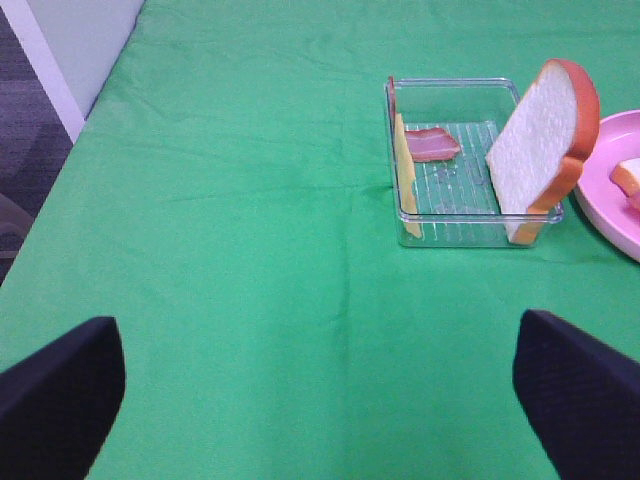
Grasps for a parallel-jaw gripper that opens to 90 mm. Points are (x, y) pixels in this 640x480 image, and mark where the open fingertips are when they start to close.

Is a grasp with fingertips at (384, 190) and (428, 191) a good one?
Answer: Yes

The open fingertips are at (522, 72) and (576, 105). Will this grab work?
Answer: No

